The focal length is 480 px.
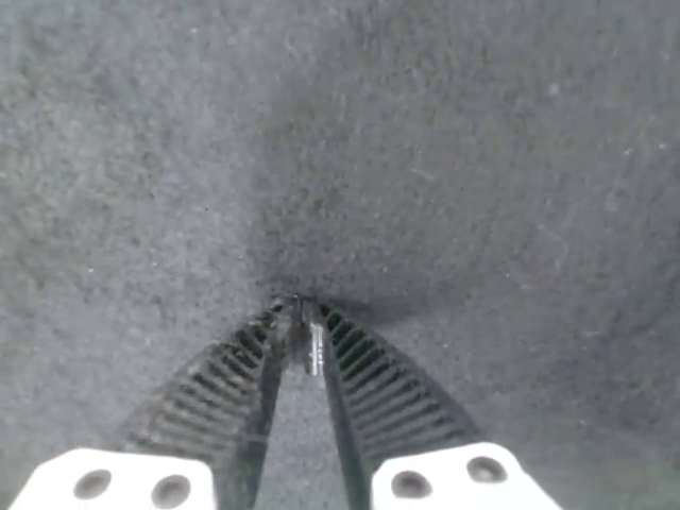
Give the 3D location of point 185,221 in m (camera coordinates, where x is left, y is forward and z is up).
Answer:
(0.037, 0.107, 0.008)

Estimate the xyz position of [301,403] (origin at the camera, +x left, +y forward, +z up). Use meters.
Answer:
(0.013, 0.123, -0.038)

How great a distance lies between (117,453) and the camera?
0.08 m

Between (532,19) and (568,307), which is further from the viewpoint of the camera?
(568,307)

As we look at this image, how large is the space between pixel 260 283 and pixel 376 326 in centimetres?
2.9

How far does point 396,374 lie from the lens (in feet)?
0.32

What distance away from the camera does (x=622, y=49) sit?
0.294 ft

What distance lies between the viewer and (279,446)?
0.13 m

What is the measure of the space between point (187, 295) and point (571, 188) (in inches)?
3.50

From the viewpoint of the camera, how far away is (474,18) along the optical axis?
89 mm

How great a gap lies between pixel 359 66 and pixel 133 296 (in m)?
0.07

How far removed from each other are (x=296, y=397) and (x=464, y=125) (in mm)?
77

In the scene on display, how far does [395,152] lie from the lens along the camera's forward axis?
9.9 centimetres

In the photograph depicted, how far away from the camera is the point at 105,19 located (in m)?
0.09

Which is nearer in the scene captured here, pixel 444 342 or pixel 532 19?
pixel 532 19

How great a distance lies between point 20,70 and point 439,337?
4.22 inches

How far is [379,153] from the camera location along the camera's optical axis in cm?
9.9

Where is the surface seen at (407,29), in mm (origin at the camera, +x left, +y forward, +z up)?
(-11, 91, 43)

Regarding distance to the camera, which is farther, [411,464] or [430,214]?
[430,214]

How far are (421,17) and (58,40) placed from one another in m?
0.07

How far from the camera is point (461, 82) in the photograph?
0.09m
